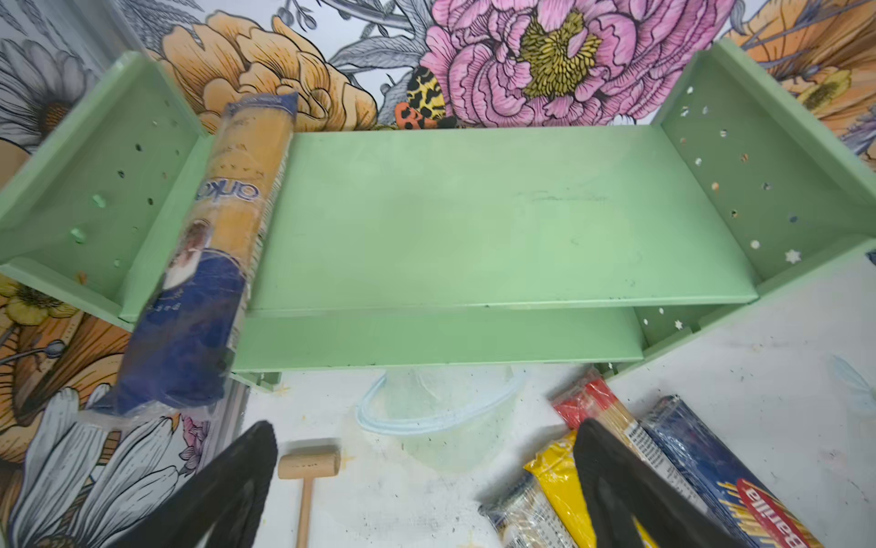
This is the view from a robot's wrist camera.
The wooden mallet is the target. Which way does the yellow bag at 552,466 have to move in the image to reach it, right or left?
left
From where the camera sits, is the wooden mallet closer or farther than the crinkly spaghetti bag at 178,360?
farther
Is the crinkly spaghetti bag at 178,360 positioned on the left of my jaws?
yes
Against the crinkly spaghetti bag at 178,360, is the yellow bag at 552,466 nearer to or farther from the camera? Reply closer or farther.
farther
Down or up in the picture: which way must the yellow bag at 552,466 go to end up at the crinkly spaghetti bag at 178,360?
up
With the crinkly spaghetti bag at 178,360 as the fixed target, is the wooden mallet moved down or up in the image?
up
